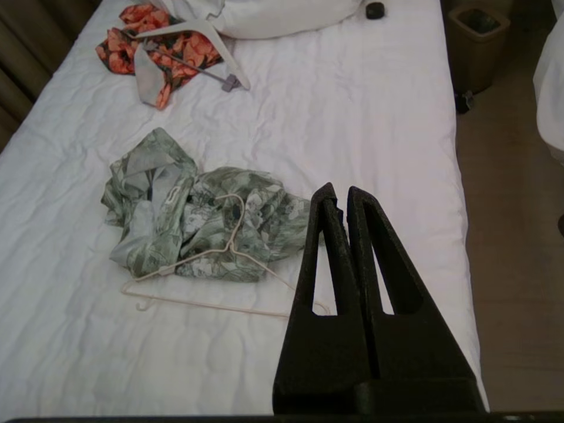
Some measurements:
Looking through the camera, point (149, 265) is about 29.4 in away.
Point (86, 90) is farther from the camera than the shirt at (197, 218) by 14.9 in.
The range from the camera to the bin at (476, 41) is 54.6 in.
The real-world distance between the shirt at (197, 218) and the bin at (476, 41) is approximately 51.0 in.
From the viewpoint of this photo, point (424, 237) is 27.2 in away.
